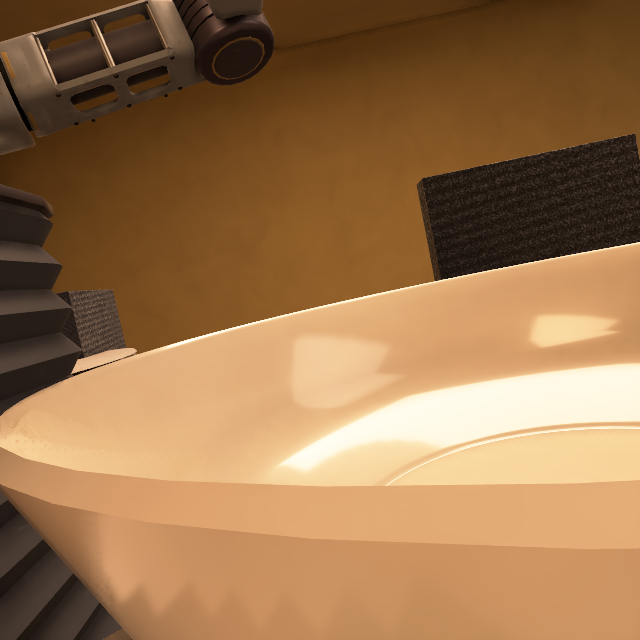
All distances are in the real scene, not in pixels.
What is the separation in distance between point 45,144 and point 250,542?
630.9 cm

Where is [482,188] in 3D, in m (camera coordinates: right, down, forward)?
(0.332, -0.269, 1.087)

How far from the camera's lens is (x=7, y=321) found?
0.35 meters

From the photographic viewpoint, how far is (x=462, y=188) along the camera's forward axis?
108.7cm

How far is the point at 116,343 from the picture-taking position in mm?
2431

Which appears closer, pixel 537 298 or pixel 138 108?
pixel 537 298

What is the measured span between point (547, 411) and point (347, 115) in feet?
18.21

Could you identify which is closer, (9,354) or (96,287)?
(9,354)

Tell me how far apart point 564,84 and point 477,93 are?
34.26 inches

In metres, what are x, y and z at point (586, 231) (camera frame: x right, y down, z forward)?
(0.547, -0.182, 1.092)

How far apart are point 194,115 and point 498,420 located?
5720mm

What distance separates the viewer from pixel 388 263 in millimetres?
5458

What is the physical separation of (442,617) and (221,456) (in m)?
0.16

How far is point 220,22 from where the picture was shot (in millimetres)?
601

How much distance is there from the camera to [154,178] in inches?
213.22

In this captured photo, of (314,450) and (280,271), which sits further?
(280,271)

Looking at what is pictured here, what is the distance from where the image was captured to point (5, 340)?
357 millimetres

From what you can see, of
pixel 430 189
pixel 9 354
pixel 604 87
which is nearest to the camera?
pixel 9 354

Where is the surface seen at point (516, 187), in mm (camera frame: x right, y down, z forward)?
(401, -271, 1086)

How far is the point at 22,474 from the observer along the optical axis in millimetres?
50

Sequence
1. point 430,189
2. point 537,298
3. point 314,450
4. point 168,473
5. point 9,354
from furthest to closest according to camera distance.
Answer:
point 430,189, point 9,354, point 537,298, point 314,450, point 168,473

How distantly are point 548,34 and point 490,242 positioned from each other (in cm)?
532.9

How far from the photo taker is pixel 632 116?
209.98 inches
